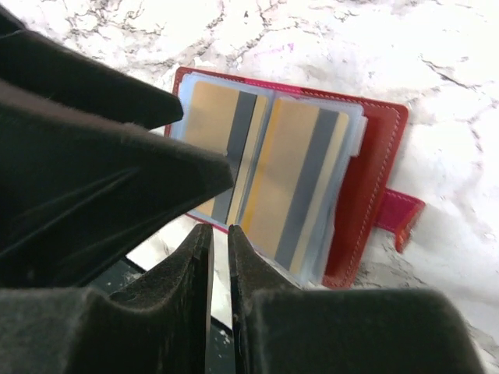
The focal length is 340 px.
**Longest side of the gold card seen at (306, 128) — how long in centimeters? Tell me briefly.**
It's about 8.5 cm long.

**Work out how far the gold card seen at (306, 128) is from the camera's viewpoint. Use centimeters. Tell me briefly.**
Roughly 17.6 cm.

